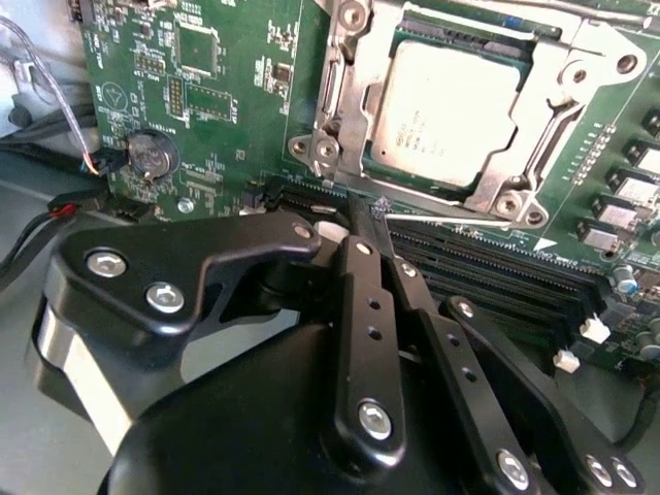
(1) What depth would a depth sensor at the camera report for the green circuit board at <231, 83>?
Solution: About 15.6 cm.
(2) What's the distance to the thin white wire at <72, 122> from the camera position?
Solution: About 16.2 cm.
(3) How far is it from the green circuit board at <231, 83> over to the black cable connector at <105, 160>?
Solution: About 7.2 cm.
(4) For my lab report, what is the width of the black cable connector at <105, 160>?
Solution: About 1.6 cm.
